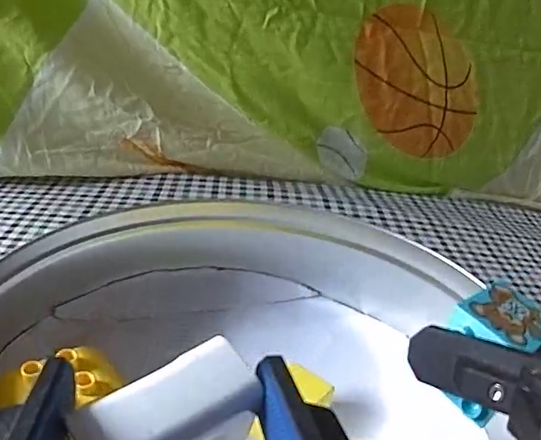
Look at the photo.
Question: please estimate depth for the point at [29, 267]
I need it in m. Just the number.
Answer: 0.213

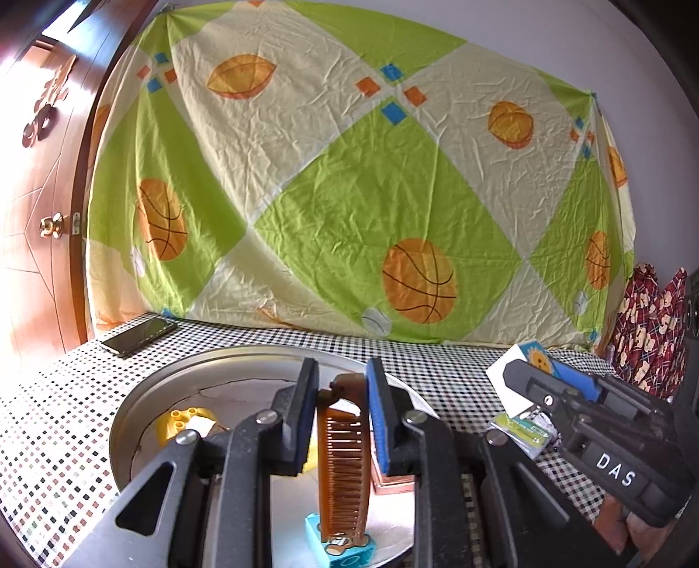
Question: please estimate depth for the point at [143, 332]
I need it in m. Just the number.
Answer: 0.386

